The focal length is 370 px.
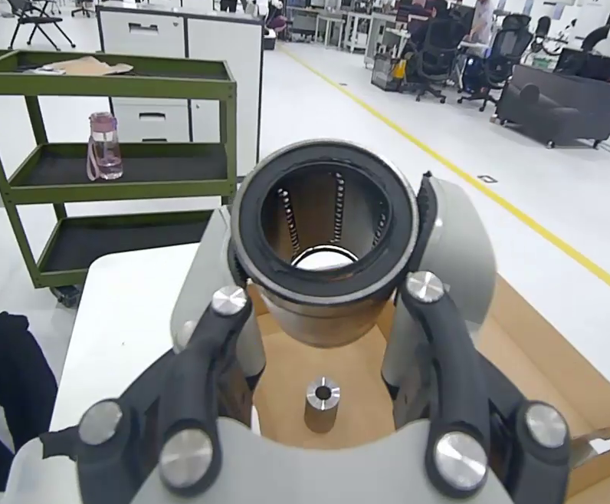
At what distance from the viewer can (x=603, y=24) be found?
2.200 meters

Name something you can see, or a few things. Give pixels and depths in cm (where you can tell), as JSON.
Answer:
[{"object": "large hollow metal cylinder", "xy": [326, 235]}, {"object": "green cart", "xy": [90, 154], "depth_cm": 118.4}, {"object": "small silver bushing", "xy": [322, 401], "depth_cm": 41.3}]

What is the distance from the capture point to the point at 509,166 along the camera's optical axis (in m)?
2.346

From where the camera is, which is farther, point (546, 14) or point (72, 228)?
point (546, 14)

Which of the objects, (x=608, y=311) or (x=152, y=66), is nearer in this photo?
(x=152, y=66)

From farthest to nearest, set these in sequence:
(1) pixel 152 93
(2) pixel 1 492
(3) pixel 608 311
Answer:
(3) pixel 608 311 → (1) pixel 152 93 → (2) pixel 1 492

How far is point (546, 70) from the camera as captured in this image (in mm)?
2469

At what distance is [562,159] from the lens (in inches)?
98.82

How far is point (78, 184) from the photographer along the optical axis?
1152 millimetres

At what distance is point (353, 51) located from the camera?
514.7 centimetres

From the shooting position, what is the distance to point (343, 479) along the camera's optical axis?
6.0 cm

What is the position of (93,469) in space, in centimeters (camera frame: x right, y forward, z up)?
(-3.7, 6.9, -3.8)

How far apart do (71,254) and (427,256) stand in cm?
151.7

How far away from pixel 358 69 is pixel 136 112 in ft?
11.507

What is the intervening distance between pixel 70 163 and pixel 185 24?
0.789 meters

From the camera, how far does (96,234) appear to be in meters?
1.448

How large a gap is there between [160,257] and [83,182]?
695 millimetres

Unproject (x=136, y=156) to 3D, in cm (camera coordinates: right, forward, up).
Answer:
(-61.4, 134.2, 34.7)
